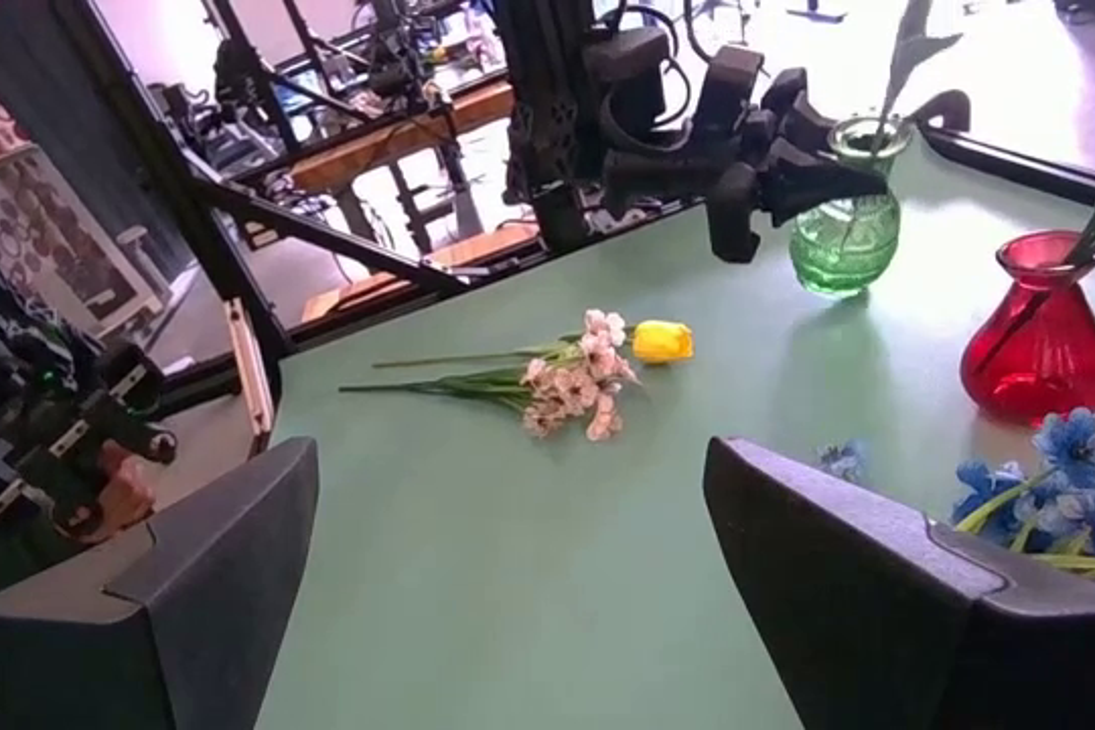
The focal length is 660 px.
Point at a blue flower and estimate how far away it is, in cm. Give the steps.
Location: (1069, 447)
Edges: (1063, 418), (1073, 485)
Size in the image = √((1073 − 1063)² + (485 − 418)²) = 68 px
Physical size ≈ 2.6 cm
Distance = focal length × physical size / size in the image = 660 × 2.6 / 68 = 25.2 cm
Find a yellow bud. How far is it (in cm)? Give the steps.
Location: (664, 337)
Edges: (633, 342), (692, 342)
Size in the image = 692 − 633 = 59 px
Physical size ≈ 4.5 cm
Distance = focal length × physical size / size in the image = 660 × 4.5 / 59 = 50.3 cm
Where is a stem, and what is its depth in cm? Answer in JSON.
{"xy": [1010, 493], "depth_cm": 26.7}
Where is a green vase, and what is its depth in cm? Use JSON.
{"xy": [848, 230], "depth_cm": 47.3}
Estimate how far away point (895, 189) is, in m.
0.63
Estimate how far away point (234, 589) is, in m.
0.08
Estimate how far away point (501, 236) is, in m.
0.85
